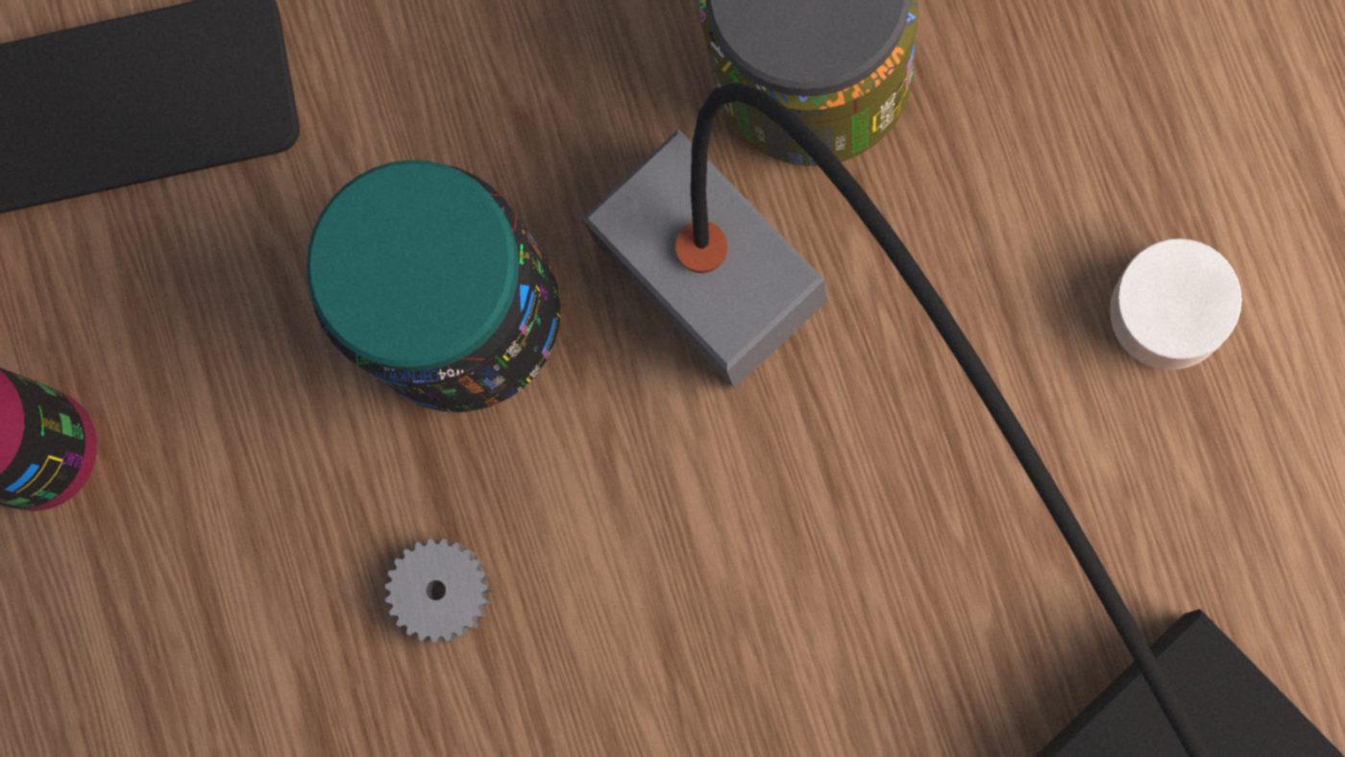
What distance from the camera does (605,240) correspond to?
0.924 m

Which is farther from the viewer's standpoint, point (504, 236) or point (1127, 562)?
point (1127, 562)

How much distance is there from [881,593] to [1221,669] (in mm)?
141

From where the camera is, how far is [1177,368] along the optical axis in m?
0.948

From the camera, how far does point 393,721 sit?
0.957m

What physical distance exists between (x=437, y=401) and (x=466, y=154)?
119 millimetres

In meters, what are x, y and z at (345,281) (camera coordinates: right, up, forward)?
(-0.122, 0.036, 0.865)

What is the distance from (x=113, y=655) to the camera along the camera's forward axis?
0.970 metres

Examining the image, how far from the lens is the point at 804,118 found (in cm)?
89.1

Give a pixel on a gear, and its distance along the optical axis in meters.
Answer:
(421, 582), 0.951 meters

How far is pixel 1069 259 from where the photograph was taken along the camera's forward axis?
0.961m

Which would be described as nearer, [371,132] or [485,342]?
[485,342]

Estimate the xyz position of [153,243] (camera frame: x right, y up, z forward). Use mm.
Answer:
(-222, 58, 994)

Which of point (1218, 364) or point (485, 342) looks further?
point (1218, 364)

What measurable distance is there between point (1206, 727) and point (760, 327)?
0.230 meters

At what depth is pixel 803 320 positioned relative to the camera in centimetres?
95.8

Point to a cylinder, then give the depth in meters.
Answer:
(1175, 304), 0.924 meters

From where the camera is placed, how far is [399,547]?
0.967 meters

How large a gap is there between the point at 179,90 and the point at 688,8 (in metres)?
0.221
